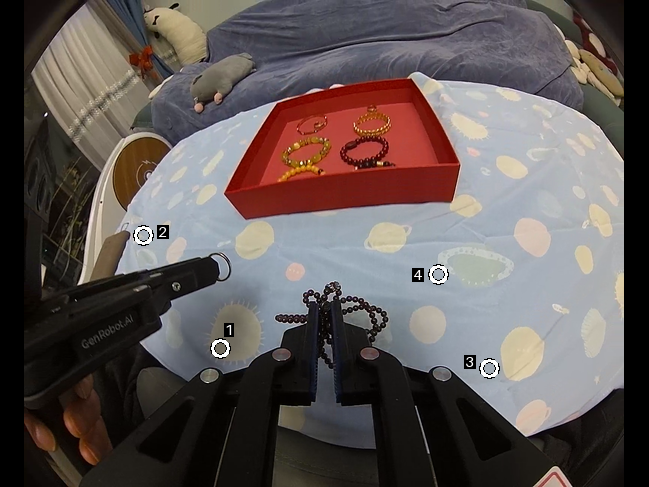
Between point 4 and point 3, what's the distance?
It comes to 9.0 centimetres.
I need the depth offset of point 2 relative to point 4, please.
Roughly 18.0 centimetres.
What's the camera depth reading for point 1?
Maybe 19.7 centimetres.
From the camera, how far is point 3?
It's about 12.5 centimetres away.
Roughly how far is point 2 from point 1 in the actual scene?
32.8 centimetres
